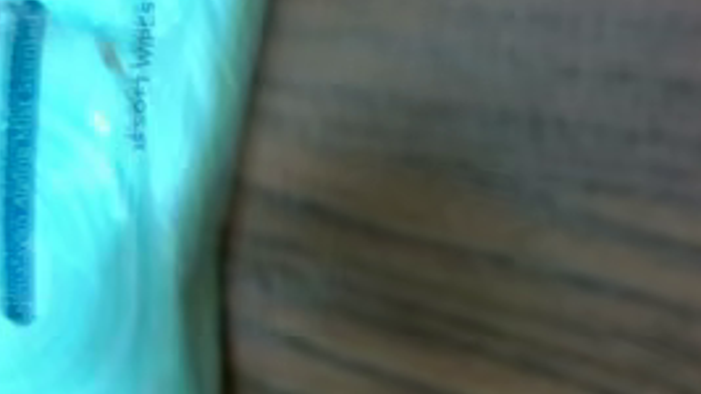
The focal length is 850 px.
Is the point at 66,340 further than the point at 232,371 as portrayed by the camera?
No

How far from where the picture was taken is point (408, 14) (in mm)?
146

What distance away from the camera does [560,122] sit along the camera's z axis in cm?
14.5

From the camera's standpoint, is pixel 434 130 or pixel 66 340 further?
pixel 434 130

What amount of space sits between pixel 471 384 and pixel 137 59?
0.246 feet

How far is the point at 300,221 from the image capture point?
14.6cm

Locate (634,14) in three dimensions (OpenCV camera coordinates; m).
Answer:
(0.042, -0.027, 0.146)

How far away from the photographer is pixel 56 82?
123 millimetres

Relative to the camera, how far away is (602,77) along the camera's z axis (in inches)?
5.73

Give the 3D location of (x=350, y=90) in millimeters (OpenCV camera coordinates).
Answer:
(-1, -17, 146)

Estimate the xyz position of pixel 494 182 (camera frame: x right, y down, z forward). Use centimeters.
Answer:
(2.2, -0.2, 14.5)

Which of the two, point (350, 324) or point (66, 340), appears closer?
point (66, 340)

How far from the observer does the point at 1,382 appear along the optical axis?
0.126 meters

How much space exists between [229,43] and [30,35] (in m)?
0.030

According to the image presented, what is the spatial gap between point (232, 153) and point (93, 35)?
2.9 cm

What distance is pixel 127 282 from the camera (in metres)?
0.124

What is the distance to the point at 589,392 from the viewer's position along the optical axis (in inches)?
5.67

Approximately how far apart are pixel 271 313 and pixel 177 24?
51mm

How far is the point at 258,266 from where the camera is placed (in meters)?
0.146
